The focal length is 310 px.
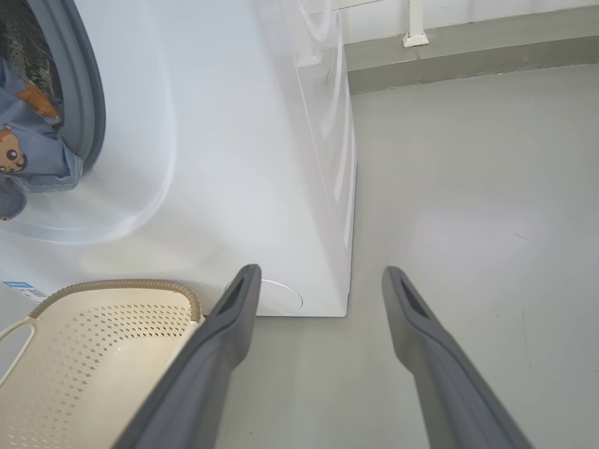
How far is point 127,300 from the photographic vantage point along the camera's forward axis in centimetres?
45.2

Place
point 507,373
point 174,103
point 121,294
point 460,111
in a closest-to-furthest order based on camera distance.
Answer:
point 174,103, point 507,373, point 121,294, point 460,111

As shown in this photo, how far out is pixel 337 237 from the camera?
37.7 centimetres

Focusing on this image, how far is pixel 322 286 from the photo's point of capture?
0.37 m

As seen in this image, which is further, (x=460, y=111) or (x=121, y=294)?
(x=460, y=111)

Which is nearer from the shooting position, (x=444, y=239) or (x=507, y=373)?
(x=507, y=373)

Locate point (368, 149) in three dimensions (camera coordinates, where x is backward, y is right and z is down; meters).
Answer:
(-0.736, 0.168, -0.181)

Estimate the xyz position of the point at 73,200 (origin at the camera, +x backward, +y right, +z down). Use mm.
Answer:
(-347, -256, -27)

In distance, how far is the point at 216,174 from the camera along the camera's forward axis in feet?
0.86

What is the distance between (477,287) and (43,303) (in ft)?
2.08

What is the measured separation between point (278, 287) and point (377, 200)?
12.35 inches

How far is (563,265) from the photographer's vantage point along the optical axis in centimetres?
41.5

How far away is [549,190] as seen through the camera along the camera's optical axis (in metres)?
0.51

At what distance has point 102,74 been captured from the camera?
0.23m

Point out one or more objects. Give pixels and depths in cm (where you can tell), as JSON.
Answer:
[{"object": "grey skirting", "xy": [505, 43], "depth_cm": 79.8}, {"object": "white wall", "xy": [536, 7]}]

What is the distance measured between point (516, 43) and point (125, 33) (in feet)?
3.22

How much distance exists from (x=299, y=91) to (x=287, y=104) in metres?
0.04

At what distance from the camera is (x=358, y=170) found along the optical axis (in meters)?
0.69
